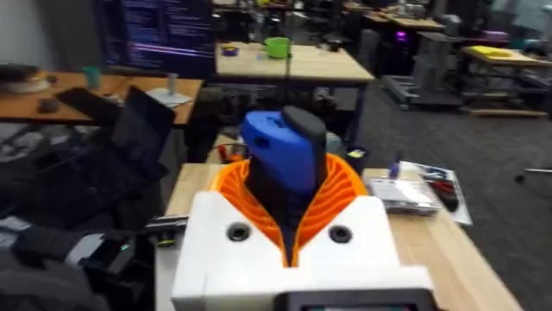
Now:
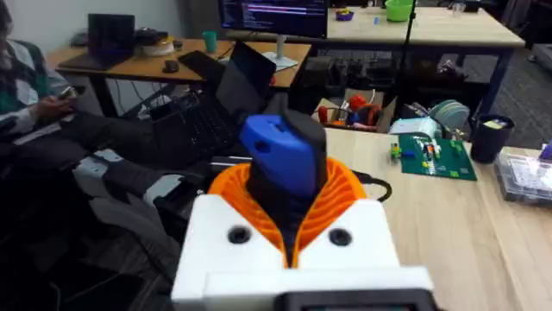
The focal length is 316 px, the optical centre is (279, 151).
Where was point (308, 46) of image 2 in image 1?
[199, 81]
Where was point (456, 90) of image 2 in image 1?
[331, 116]
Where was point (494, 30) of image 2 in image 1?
[352, 68]
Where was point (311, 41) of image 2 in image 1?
[201, 77]
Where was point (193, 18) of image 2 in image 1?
[65, 47]
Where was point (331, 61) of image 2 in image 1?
[222, 92]
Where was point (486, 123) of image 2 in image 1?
[350, 154]
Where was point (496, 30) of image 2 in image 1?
[353, 68]
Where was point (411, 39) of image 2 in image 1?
[290, 75]
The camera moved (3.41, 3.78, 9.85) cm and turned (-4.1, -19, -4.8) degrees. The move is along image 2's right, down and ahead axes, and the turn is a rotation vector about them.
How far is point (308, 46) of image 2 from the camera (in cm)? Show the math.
Same point in image 1: (199, 81)
Lens distortion: small
With the camera's turn undone = (199, 81) rotated by (4.1, 19, 4.8) degrees = (312, 57)
Parallax in y = 57 - 46 = 11 px
Pixels from centre = 57 - 151 = -94 px
Depth = (focal length * move down - pixels from centre * move ahead) / parallax = (316 * 3.78 - (-94) * 9.85) / 11 = (1194.48 - (-925.9)) / 11 = 2120.38 / 11 = 192.8 cm
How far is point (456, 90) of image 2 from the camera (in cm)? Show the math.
Same point in image 1: (331, 116)
Lens distortion: small
With the camera's turn undone = (331, 116) rotated by (4.1, 19, 4.8) degrees = (455, 97)
Parallax in y = 97 - 90 = 7 px, too small to triangulate
Depth by eye: about 239.5 cm
